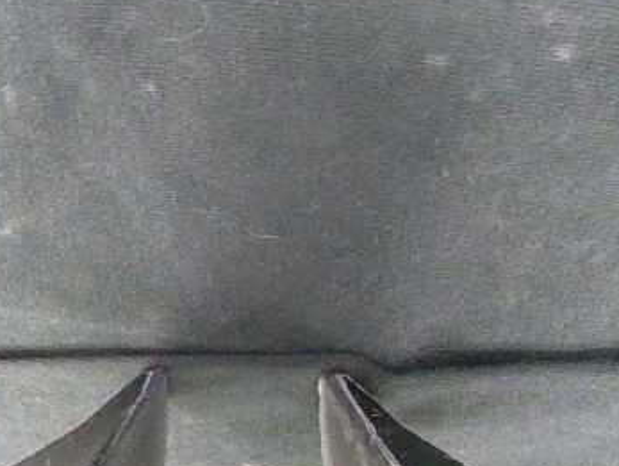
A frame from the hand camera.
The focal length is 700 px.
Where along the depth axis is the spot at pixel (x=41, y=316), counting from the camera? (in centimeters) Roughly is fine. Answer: About 14 cm from the camera.
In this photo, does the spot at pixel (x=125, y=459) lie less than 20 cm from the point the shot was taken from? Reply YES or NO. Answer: YES
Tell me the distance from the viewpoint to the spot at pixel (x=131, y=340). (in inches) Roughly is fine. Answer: I'd estimate 6 in.
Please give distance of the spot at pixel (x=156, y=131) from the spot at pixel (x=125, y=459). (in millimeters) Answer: Best guess: 50 mm.
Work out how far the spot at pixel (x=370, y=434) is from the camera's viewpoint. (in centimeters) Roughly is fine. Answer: Maybe 10 cm.
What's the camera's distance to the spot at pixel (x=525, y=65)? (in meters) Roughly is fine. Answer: Looks like 0.10 m.
